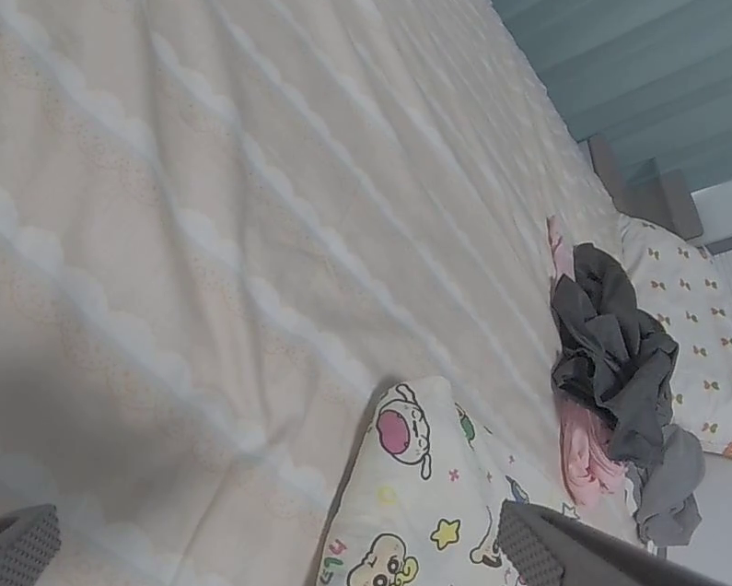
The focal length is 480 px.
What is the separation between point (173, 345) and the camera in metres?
0.22

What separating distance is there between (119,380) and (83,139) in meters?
0.12

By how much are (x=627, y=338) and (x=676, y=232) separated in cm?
106.8

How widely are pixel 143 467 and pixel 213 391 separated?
5.3 cm

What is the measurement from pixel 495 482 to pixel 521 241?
382mm

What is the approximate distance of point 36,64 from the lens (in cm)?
18.5

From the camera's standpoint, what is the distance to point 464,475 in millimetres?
317

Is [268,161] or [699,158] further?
[699,158]

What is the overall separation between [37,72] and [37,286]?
0.11 meters

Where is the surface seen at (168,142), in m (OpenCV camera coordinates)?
(-0.108, -0.084, 0.243)

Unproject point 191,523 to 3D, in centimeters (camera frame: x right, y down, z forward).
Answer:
(-7.9, 11.0, 20.2)

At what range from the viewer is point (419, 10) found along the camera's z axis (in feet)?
2.07

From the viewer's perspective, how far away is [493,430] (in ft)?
1.50

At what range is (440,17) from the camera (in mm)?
695

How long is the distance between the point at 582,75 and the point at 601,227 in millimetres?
617

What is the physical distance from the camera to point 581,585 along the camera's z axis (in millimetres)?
72

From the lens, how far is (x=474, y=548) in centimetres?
31.7

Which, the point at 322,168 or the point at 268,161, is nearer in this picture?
the point at 268,161

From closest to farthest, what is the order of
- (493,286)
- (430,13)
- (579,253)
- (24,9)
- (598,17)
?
(24,9)
(493,286)
(430,13)
(579,253)
(598,17)

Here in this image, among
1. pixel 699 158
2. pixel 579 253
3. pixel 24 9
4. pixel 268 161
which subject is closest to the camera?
pixel 24 9

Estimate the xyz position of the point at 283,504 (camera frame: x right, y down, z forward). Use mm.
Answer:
(-42, 116, 248)

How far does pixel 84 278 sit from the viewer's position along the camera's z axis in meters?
0.19
